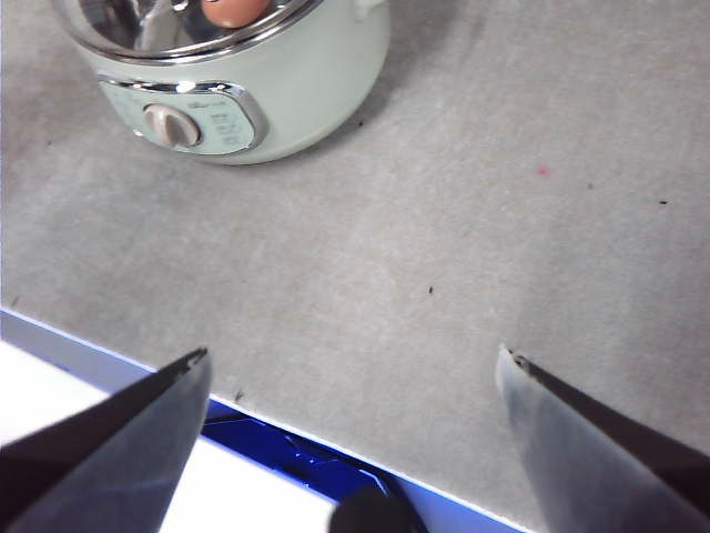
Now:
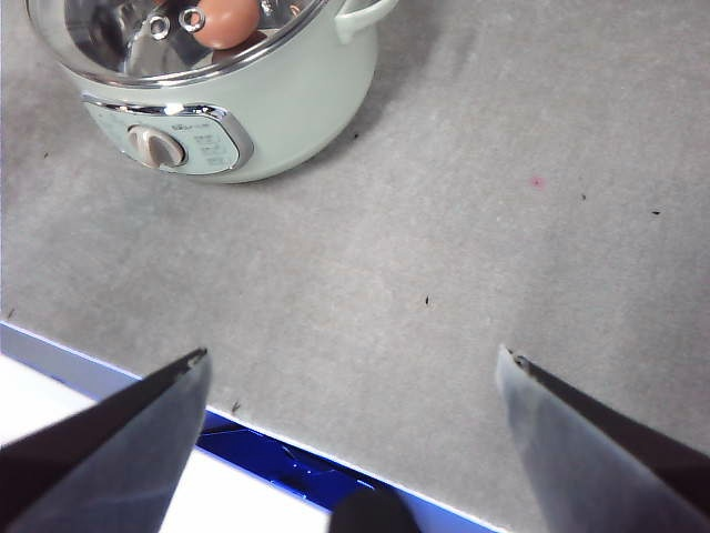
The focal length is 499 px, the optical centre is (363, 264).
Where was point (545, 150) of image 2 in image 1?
[551, 139]
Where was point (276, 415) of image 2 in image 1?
[280, 404]
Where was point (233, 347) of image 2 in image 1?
[236, 335]
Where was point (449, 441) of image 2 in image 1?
[452, 431]
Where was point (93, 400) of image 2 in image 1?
[97, 389]
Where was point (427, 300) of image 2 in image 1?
[431, 290]
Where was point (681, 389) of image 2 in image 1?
[686, 380]
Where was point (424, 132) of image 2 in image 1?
[429, 120]
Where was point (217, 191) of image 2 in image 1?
[221, 179]
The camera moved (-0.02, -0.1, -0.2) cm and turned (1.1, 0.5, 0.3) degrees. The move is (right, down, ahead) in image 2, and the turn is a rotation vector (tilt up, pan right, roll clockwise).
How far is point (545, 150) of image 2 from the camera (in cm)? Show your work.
In image 1: (551, 139)
Lens distortion: small
With the camera's turn undone = (551, 139) rotated by (-1.1, -0.5, -0.3) degrees = (545, 149)
Disparity in y = 149 - 150 = -1 px, too small to triangulate
Depth ≈ 41.2 cm
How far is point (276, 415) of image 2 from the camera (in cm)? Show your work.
In image 1: (280, 404)
Lens distortion: small
With the camera's turn undone = (280, 404) rotated by (-1.1, -0.5, -0.3) degrees = (276, 415)
Disparity in x = 276 - 276 = 0 px, too small to triangulate
Depth ≈ 35.9 cm
